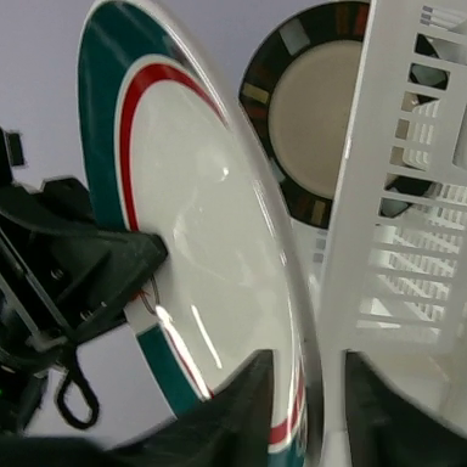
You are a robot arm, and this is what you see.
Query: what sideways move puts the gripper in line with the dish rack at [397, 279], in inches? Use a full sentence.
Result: Relative to the jaws, the side-to-side position of the dish rack at [397, 279] is 2.9 inches right.
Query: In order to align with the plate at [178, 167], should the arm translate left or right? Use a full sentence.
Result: From the hand's current position, the plate at [178, 167] is to the left.
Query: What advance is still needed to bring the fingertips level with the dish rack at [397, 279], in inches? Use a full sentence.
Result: Depth-wise, along the approach, the dish rack at [397, 279] lies in front of the fingers by 7.3 inches.
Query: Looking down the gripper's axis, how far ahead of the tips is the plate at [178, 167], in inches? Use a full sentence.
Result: The along-axis distance from the fingertips to the plate at [178, 167] works out to 3.5 inches.
